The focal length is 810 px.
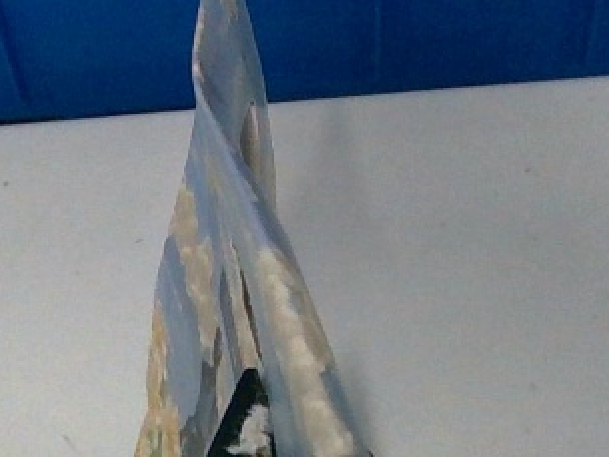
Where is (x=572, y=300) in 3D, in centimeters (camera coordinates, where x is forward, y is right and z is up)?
(27.7, 8.6, -2.3)

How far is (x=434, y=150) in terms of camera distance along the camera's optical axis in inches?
13.09

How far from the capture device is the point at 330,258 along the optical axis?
29.6 cm

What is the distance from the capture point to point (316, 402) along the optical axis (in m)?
0.078

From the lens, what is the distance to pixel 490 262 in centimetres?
29.0

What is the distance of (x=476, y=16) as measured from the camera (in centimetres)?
39.8

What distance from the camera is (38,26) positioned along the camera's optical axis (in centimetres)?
40.2

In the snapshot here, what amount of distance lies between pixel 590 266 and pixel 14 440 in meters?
0.199

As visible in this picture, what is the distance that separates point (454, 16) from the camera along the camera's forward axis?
0.397 metres

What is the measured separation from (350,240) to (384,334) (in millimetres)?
44

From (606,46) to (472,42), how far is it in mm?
64

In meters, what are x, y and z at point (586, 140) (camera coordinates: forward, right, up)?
(0.331, 0.109, 0.035)

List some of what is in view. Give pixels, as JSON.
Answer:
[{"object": "bag", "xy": [230, 242]}]

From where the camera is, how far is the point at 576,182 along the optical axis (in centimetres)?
31.6

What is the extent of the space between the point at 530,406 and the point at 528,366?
15 mm
